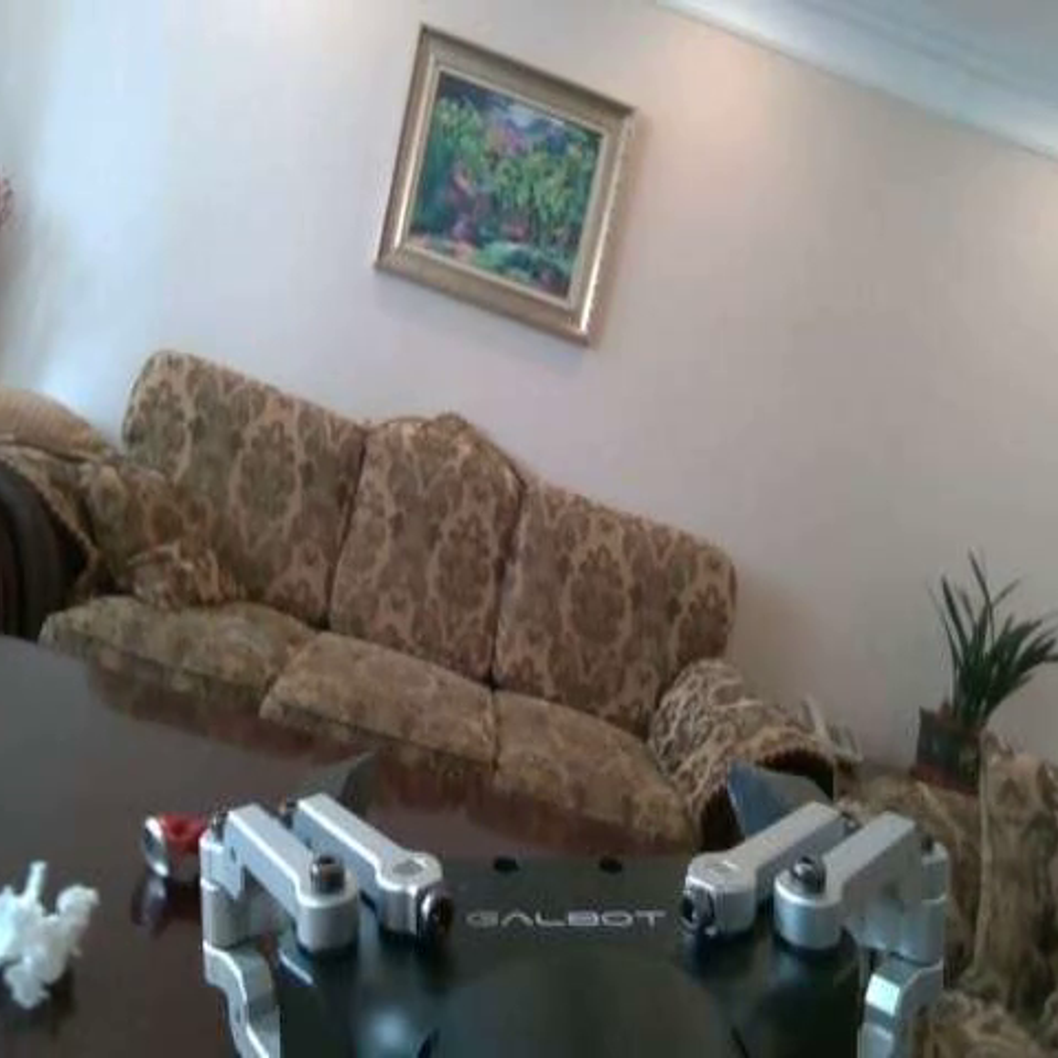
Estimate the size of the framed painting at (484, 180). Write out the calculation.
Actual size ≈ 77.9 cm
Endpoints: (398, 164), (614, 206)
Apparent size = √((614 - 398)² + (206 - 164)²) = 220 px
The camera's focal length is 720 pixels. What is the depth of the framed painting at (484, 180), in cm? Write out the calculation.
Distance from the camera = focal length × actual size / apparent size = 720 × 77.9 / 220 = 254.9 cm
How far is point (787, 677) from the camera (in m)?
2.696
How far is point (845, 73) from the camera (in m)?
2.602
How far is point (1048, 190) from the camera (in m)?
2.658
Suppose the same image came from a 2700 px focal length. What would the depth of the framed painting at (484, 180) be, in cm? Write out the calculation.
Distance from the camera = focal length × actual size / apparent size = 2700 × 77.9 / 220 = 956.0 cm
